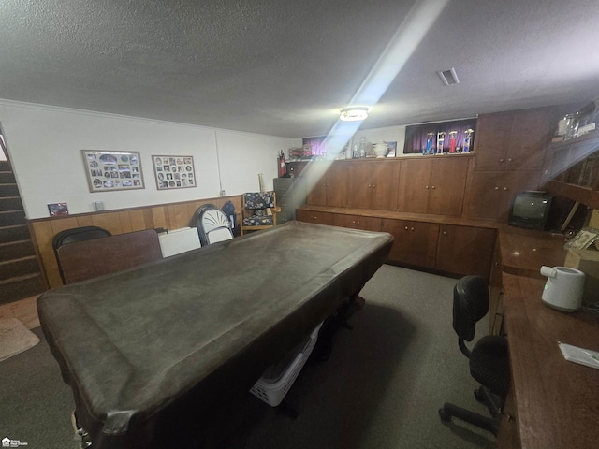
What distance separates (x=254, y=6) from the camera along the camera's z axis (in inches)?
40.9

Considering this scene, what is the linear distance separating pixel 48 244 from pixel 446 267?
5049 millimetres

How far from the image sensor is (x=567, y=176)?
233 centimetres

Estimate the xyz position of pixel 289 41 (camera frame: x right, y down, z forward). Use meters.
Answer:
(-0.05, -1.02, 1.32)

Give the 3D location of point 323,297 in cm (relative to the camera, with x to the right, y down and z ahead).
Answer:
(14, 43, 140)

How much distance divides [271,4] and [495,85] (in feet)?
6.77

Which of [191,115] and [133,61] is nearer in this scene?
[133,61]

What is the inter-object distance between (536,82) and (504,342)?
2.08m

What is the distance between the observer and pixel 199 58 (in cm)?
151

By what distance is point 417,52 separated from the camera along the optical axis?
1.43 metres

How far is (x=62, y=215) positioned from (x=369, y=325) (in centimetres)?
370

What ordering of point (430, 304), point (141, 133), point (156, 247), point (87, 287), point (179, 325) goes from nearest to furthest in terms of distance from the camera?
point (179, 325)
point (87, 287)
point (156, 247)
point (430, 304)
point (141, 133)

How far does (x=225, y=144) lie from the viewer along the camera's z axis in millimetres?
4352

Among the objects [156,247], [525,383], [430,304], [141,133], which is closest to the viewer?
[525,383]

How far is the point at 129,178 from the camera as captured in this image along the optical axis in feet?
10.7

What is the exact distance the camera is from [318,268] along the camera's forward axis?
1754 mm

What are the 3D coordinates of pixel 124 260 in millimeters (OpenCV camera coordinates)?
(-1466, 303, 1994)

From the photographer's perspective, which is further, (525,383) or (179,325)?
(179,325)

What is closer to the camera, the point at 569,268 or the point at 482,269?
the point at 569,268

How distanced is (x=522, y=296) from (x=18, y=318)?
4.48 m

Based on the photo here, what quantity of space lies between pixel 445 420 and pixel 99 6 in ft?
9.31

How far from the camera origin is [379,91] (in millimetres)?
2145

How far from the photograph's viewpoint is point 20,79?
1.79m
